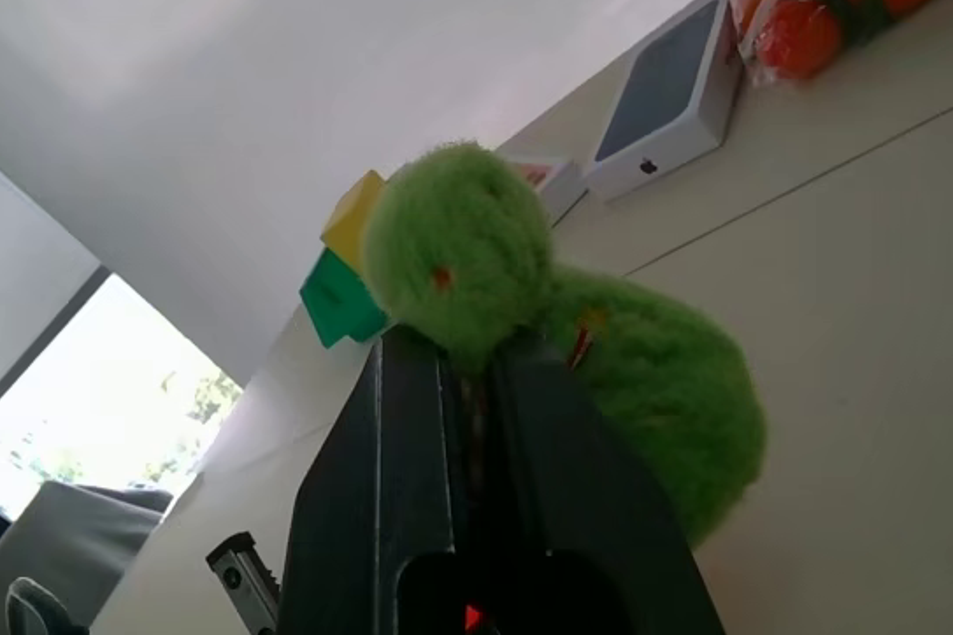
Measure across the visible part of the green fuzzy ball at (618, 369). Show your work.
Physical span ≈ 6.3 cm
Edges: (384, 190), (757, 476)
Span in pixels = √((757 − 384)² + (476 − 190)²) = 470 px
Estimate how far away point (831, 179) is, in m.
0.306
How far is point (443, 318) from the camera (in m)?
0.085
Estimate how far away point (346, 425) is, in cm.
7.4
